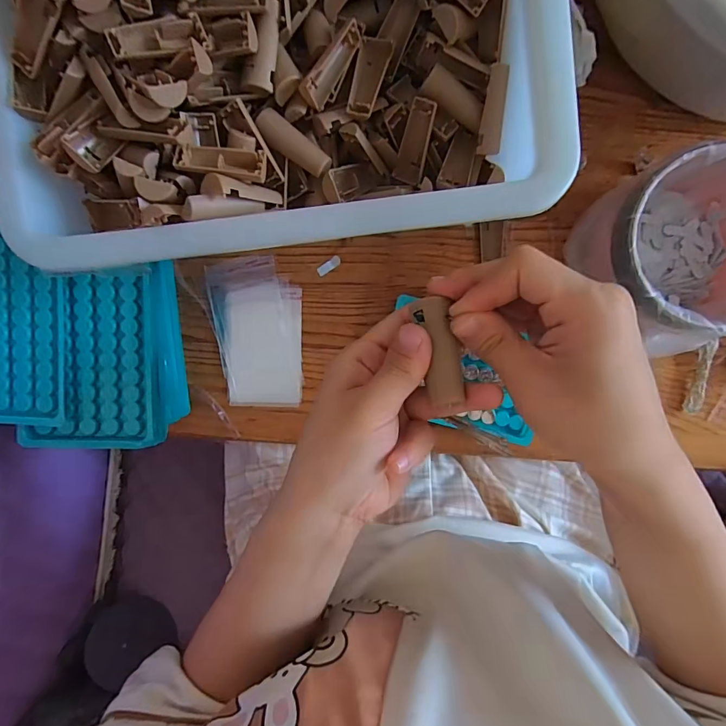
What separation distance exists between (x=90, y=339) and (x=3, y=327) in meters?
0.054

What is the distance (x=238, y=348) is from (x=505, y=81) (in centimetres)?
27.0

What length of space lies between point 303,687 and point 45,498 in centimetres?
32.0

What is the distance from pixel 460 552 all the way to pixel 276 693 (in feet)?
0.430

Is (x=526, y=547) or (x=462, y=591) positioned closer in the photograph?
(x=462, y=591)

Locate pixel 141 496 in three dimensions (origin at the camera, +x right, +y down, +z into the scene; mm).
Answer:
(-247, 148, 480)

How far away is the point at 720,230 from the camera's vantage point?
1.082 ft

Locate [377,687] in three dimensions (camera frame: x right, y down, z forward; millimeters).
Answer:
(7, 158, 210)

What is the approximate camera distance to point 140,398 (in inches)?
11.66

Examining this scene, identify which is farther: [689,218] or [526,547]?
[689,218]

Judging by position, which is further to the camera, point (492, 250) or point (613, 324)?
point (492, 250)

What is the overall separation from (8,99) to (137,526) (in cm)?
41.3

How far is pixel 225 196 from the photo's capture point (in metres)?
0.239

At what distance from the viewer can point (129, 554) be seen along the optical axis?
19.00 inches

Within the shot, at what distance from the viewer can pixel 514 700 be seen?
213 millimetres

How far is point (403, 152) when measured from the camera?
0.949 ft

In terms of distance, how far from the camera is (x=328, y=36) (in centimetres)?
25.7

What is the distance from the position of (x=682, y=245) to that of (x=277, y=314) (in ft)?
1.073

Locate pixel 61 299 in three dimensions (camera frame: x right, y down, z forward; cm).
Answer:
(-20.0, -4.2, 28.5)

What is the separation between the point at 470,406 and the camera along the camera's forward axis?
0.199 metres

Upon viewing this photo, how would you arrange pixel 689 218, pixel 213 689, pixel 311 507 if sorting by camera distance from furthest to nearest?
1. pixel 689 218
2. pixel 213 689
3. pixel 311 507

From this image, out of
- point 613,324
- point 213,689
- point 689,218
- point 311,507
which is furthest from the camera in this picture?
point 689,218

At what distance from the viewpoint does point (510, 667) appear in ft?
0.734
